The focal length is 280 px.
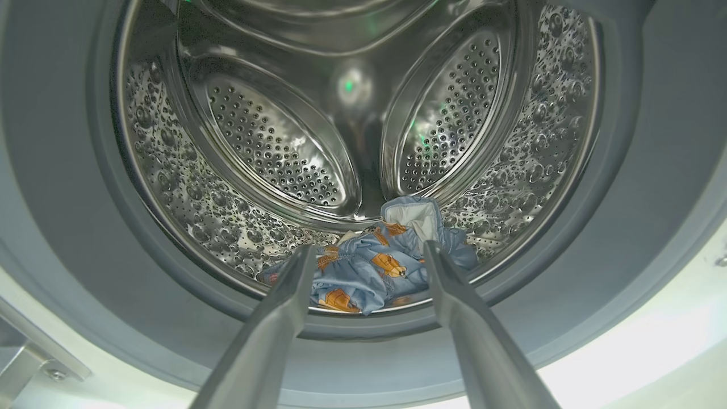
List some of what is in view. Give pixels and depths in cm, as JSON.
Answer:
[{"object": "grey rubber seal", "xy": [68, 199], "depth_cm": 10.9}, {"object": "clothes", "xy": [363, 272], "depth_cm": 27.5}]

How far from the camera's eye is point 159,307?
150mm

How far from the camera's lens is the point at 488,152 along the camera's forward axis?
1.488 ft

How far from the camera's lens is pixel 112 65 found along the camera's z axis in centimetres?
13.1

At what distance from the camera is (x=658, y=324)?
186 mm

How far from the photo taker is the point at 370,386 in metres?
0.216

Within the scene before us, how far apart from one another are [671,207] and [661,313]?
100 millimetres

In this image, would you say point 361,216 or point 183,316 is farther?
point 361,216

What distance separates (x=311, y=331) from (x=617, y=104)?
275mm

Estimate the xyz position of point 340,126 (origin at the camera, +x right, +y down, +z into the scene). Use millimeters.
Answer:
(-34, -139, 426)

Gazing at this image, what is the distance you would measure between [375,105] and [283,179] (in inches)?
8.24

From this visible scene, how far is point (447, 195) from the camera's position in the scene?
49.4cm

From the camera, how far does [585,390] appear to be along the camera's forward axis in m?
0.232

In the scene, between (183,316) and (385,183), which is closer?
(183,316)

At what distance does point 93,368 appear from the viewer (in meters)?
0.148

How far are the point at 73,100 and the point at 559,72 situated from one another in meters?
0.433

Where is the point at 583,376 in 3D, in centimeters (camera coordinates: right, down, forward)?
(18.5, 13.4, 22.2)

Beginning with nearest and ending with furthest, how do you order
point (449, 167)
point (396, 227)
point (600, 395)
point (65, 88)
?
point (65, 88) < point (600, 395) < point (396, 227) < point (449, 167)
